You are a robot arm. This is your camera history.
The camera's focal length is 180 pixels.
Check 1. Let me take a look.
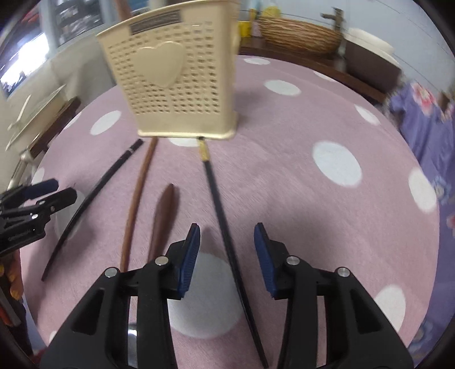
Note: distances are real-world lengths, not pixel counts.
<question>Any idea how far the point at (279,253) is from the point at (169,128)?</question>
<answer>~7.2 in.</answer>
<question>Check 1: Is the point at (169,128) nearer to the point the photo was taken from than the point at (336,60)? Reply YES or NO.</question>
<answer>YES.</answer>
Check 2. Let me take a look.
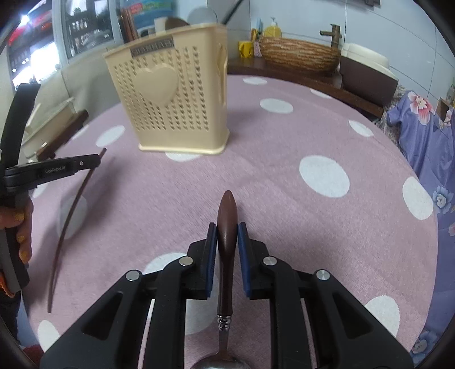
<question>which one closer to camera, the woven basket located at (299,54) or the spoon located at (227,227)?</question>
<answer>The spoon.</answer>
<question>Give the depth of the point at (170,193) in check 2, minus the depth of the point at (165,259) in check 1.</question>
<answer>4.1 in.</answer>
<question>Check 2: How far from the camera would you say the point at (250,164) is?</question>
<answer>~8.0 in.</answer>
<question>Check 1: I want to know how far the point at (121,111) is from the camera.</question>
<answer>~10.4 in.</answer>
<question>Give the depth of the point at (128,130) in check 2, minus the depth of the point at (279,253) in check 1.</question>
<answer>8.2 in.</answer>
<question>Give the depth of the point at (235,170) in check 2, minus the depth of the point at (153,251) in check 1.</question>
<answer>2.9 in.</answer>
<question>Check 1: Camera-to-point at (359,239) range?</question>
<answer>~4.8 in.</answer>
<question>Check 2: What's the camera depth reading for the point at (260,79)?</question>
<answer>~17.7 in.</answer>
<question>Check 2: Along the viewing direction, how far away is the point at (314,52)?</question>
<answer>~17.5 in.</answer>
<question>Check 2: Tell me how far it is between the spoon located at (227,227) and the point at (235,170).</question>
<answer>~3.7 in.</answer>
